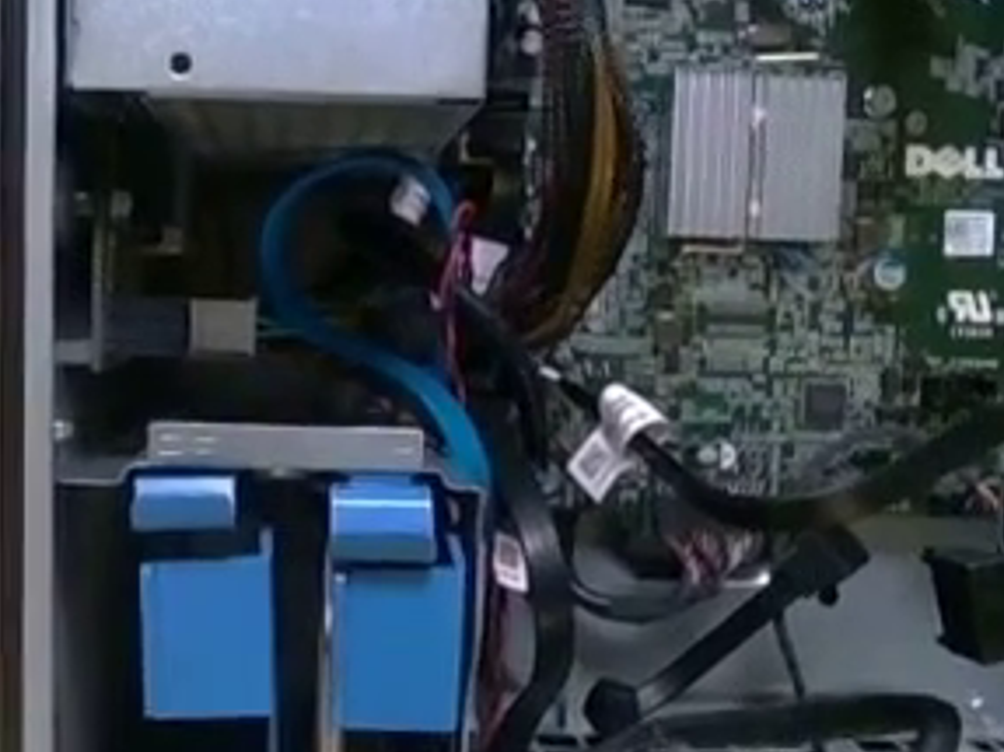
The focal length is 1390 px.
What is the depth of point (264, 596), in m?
0.223
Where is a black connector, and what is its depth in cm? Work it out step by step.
Location: (981, 589)
Opposite edges: (977, 550), (977, 662)
Span in the image = 662 - 550 = 112 px
True span ≈ 1.4 cm
Depth = focal length * true span / span in the image = 1390 * 1.4 / 112 = 17.4 cm
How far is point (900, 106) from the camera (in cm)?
35.1
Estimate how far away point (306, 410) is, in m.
0.269
